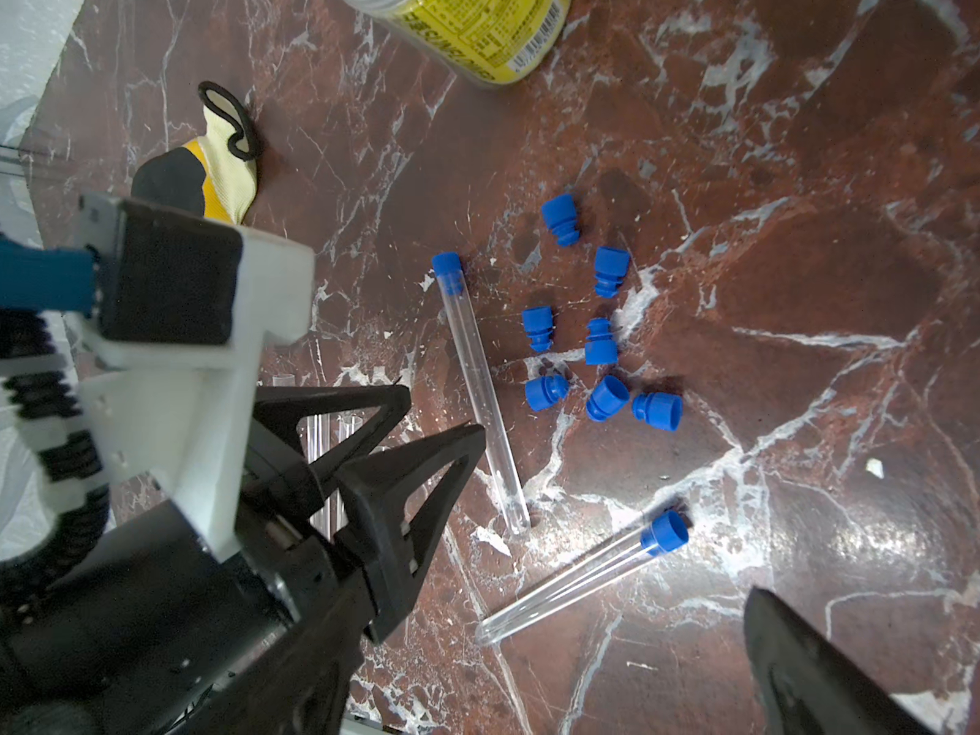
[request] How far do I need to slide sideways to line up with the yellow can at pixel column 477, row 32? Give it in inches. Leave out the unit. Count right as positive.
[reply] -1.3
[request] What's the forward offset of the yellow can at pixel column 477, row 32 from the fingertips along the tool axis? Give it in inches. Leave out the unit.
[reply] 6.1
